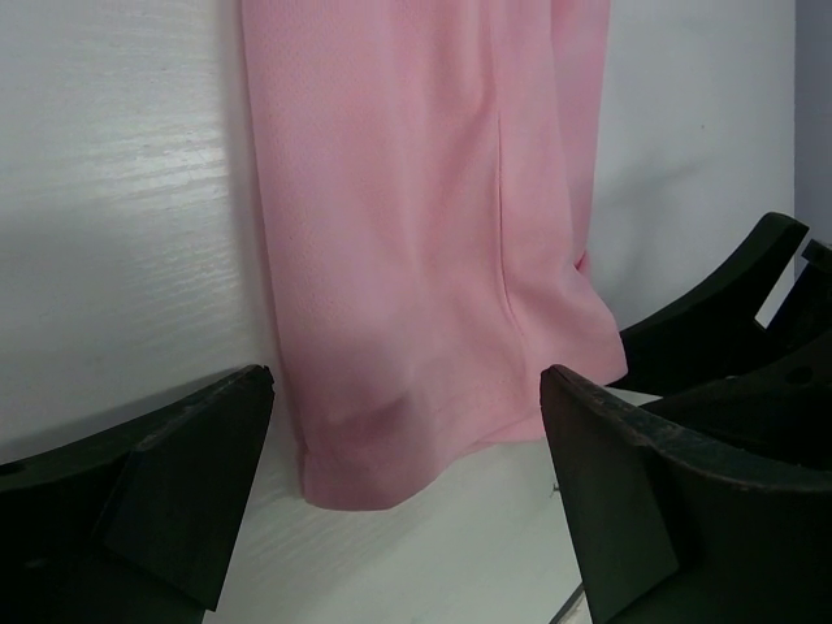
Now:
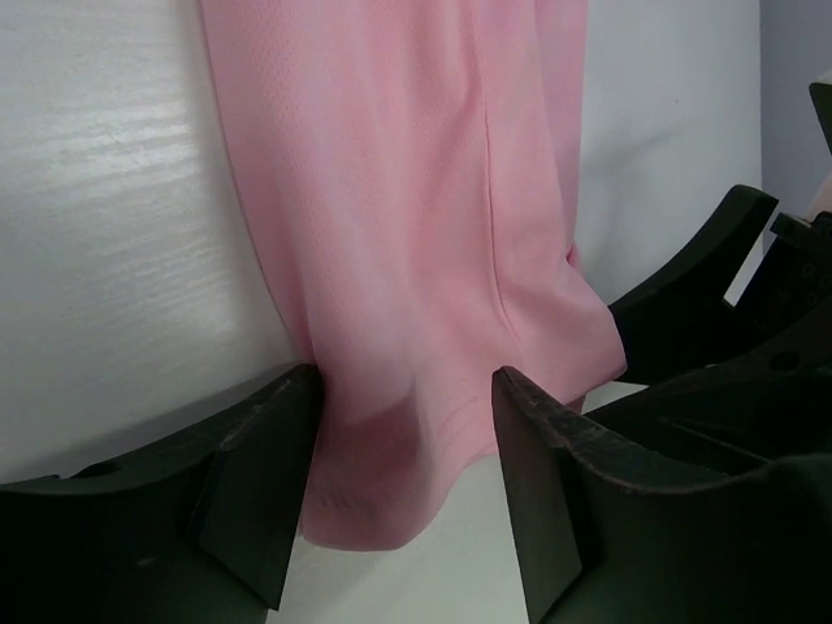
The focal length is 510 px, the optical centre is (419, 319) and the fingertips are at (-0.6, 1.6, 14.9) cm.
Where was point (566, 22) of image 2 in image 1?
[583, 46]
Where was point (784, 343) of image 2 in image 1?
[800, 360]
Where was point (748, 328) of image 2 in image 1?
[775, 347]
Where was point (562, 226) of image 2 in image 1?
[569, 231]
